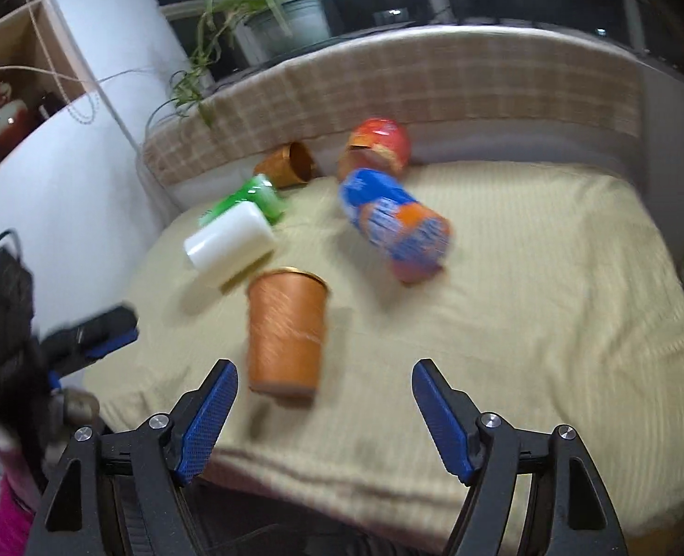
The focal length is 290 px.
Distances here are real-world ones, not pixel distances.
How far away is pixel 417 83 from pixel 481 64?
9.1 centimetres

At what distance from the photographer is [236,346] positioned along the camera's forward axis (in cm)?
26.2

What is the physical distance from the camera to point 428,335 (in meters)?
0.21

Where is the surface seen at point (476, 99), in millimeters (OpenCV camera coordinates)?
(177, -231, 288)

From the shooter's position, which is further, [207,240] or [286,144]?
[286,144]

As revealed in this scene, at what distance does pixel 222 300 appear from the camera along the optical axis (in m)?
0.32

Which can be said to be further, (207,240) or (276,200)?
(276,200)

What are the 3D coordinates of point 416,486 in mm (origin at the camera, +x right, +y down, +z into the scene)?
(48, 128, 139)

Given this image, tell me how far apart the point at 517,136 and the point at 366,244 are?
272mm

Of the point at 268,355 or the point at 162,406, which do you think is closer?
the point at 268,355

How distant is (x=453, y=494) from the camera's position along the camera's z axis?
127 millimetres

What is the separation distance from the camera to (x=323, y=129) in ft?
1.27

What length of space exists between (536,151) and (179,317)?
540 millimetres

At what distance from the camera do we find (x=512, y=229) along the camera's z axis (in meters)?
0.25

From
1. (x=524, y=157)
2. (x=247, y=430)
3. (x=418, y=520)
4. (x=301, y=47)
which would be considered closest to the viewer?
(x=418, y=520)

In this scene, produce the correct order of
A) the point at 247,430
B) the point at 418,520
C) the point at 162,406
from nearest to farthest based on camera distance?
the point at 418,520, the point at 247,430, the point at 162,406

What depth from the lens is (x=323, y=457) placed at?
0.17 metres

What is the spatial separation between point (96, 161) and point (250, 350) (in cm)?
56.9

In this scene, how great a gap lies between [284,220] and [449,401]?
0.34m

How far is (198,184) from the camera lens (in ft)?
1.75

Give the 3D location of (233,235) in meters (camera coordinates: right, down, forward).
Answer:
(-0.119, -0.047, 0.296)

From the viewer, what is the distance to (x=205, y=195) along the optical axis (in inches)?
21.91

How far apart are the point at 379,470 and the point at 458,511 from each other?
0.201 feet
